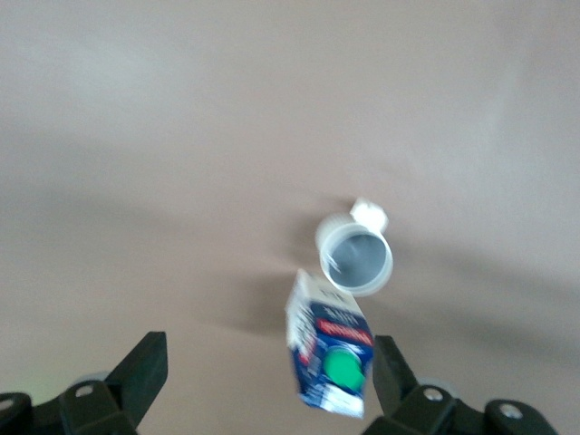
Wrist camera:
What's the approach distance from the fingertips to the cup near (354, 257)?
Looks like 0.350 m.
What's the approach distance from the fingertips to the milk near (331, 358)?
Looks like 0.147 m.
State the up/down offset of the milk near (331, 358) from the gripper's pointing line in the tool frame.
0.075 m down relative to the gripper axis.
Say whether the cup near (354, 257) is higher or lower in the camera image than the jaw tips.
In the camera image, the cup near (354, 257) appears higher than the jaw tips.
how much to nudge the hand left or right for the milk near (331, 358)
Close to 0.045 m to the right.
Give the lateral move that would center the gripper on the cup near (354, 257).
My estimate is 0.100 m to the right.
